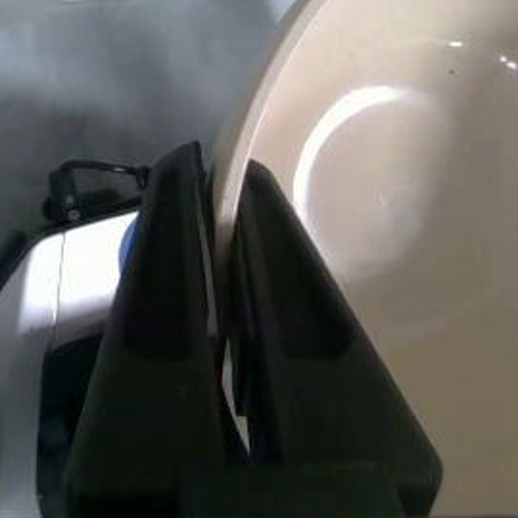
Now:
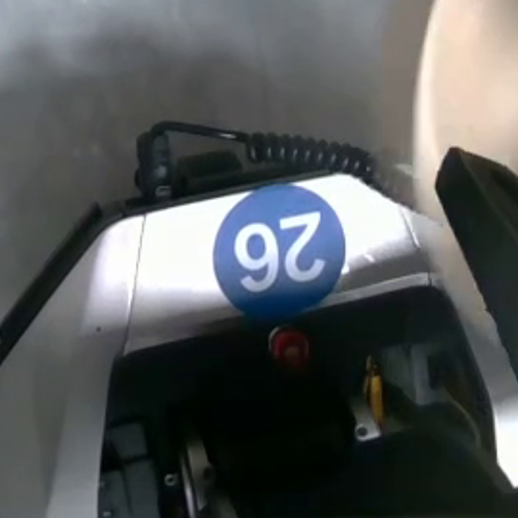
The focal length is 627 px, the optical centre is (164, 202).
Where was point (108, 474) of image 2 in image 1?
[41, 462]
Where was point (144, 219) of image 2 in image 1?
[64, 236]
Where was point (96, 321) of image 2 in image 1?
[29, 322]
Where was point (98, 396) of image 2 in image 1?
[31, 391]
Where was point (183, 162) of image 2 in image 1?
[80, 195]
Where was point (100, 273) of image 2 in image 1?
[30, 283]
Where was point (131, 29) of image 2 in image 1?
[16, 91]
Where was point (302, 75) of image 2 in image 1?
[158, 127]
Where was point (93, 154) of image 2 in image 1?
out of view
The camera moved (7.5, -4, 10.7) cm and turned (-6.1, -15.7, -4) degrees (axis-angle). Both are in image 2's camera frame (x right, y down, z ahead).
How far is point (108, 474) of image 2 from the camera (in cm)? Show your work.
In image 1: (41, 462)
Lens distortion: small
Without the rotation = (41, 462) rotated by (6.1, 15.7, 4) degrees = (201, 380)
Shift in y = 380 - 474 = -94 px
Pixels from centre = 380 - 202 = 178 px
Depth = (focal length × move down - pixels from centre × move ahead) / shift = (627 × (-4) - 178 × 10.7) / (-94) = (-2508 - 1904.6) / (-94) = -4412.6 / (-94) = 46.9 cm
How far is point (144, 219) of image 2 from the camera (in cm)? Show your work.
In image 1: (64, 236)
Lens distortion: small
Without the rotation = (64, 236) rotated by (6.1, 15.7, 4) degrees = (237, 168)
Shift in x = 237 - 144 = 93 px
Pixels from centre = 237 - 164 = 73 px
Depth = (focal length × move right - pixels from centre × move ahead) / shift = (627 × 7.5 - 73 × 10.7) / 93 = (4702.5 - 781.1) / 93 = 3921.4 / 93 = 42.2 cm
